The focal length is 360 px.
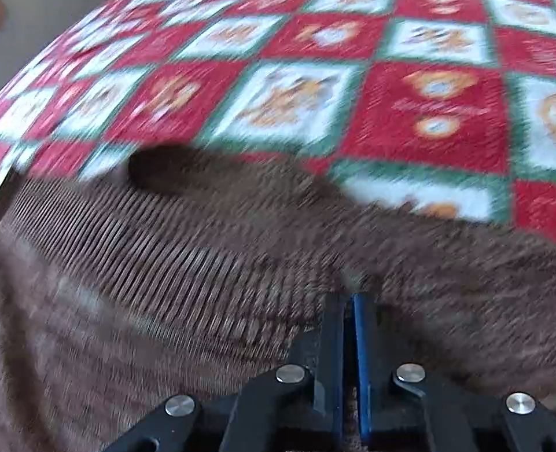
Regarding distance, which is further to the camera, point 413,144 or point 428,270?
point 413,144

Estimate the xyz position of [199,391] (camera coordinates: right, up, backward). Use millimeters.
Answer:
(-30, -58, -115)

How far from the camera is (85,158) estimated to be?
0.241 metres

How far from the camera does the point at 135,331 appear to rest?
13.5cm

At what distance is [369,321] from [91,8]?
181.2 centimetres

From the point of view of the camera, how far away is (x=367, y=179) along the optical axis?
0.168 metres

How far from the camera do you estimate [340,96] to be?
20.9cm

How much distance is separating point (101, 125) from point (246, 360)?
0.235 m

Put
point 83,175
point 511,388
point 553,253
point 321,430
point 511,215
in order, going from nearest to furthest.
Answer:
point 321,430, point 511,388, point 553,253, point 511,215, point 83,175

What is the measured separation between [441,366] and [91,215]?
184 millimetres

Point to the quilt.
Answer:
(456, 72)

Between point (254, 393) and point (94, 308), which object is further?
point (94, 308)

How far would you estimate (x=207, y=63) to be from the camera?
27.1 centimetres

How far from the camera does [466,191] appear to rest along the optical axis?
15.1cm

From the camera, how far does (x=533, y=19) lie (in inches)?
9.29

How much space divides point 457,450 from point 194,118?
0.761 feet

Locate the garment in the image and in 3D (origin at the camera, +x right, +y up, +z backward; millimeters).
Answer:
(166, 286), at (-48, -25, -144)

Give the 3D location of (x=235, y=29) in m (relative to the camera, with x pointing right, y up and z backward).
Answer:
(-0.047, 0.185, -0.303)

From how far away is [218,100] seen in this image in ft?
0.773
